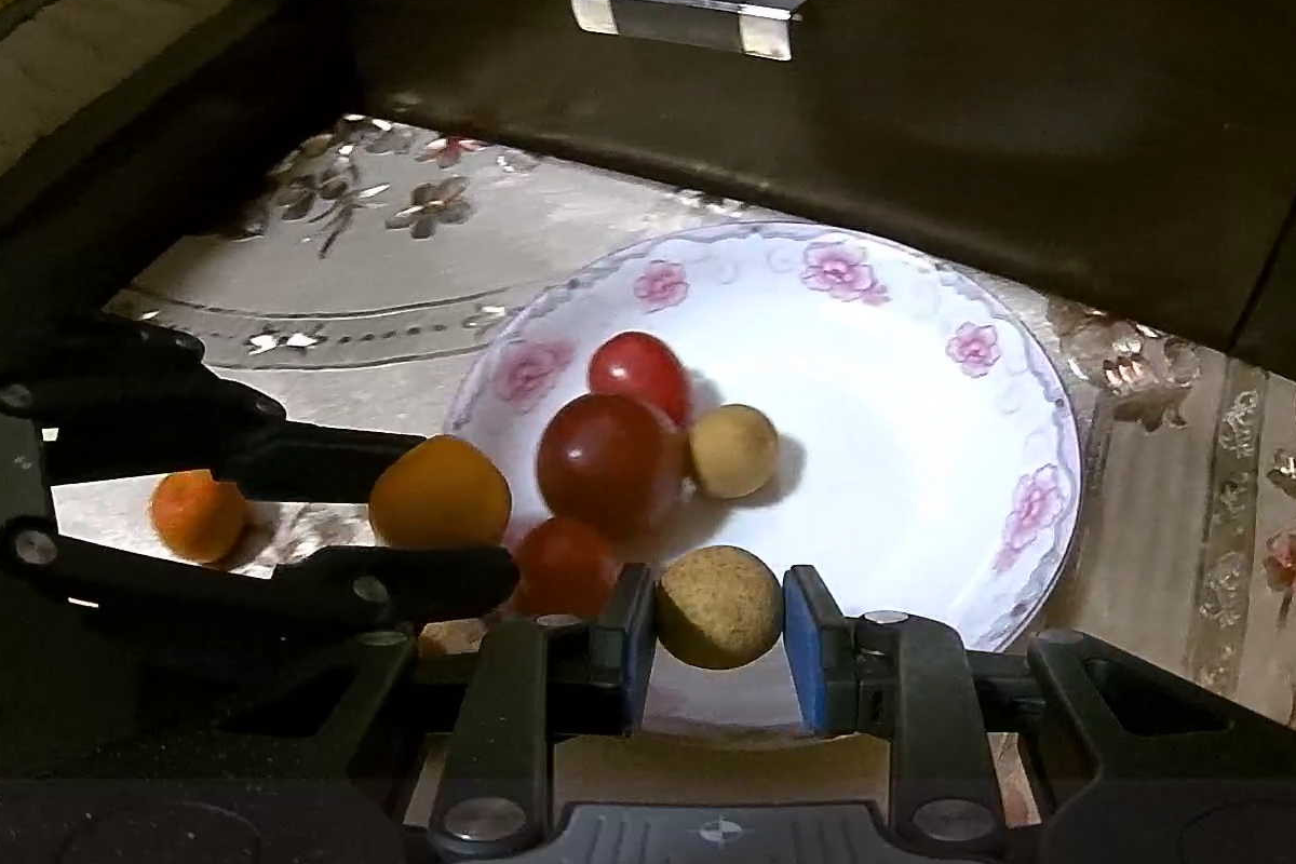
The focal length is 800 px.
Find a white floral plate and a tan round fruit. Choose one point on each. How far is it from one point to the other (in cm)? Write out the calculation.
White floral plate: at (927, 485), depth ≈ 23.3 cm
Tan round fruit: at (717, 597), depth ≈ 13.6 cm
Offset across the image ≈ 6.2 cm
Depth offset = 23.3 - 13.6 = 9.7 cm
Total distance = √(offset across the image² + depth offset²) = √(6.2² + 9.7²) = 11.5 cm
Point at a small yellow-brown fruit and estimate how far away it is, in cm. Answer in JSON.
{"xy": [194, 514], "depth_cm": 21.6}
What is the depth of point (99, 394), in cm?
11.9
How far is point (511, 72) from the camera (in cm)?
34.1
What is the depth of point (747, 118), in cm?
30.2
